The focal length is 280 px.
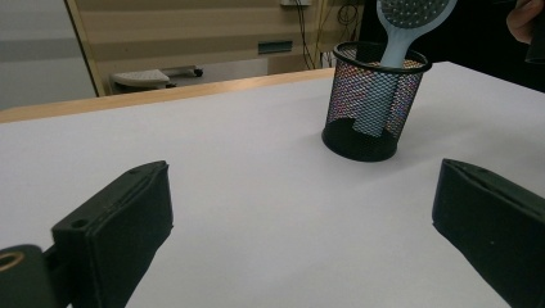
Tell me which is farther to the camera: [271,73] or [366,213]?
[271,73]

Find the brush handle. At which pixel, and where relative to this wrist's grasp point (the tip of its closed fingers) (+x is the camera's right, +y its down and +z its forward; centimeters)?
[397,44], offset (11.0, -11.3, 15.3)

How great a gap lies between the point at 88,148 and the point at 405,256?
30.3 cm

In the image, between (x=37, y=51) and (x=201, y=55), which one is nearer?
(x=37, y=51)

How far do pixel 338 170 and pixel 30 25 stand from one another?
4.259ft

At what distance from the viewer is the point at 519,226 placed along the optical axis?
6.4 centimetres

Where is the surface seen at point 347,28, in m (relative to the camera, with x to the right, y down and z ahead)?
(0.436, -0.733, 1.622)

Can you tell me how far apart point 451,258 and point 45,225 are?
29.0cm

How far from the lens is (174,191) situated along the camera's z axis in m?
0.235

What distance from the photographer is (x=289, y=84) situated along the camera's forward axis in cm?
45.0

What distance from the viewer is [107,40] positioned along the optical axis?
46.24 inches

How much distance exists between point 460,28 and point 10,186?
4.248 ft

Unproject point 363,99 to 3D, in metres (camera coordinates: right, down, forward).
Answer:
(0.081, -0.049, 0.250)

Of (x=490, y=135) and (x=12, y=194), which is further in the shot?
(x=490, y=135)

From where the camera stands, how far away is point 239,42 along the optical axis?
1.445 meters

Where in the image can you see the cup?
[369,102]

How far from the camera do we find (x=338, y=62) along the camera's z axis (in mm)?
257

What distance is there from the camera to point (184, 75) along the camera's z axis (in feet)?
6.859

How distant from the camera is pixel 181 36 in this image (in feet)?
4.286
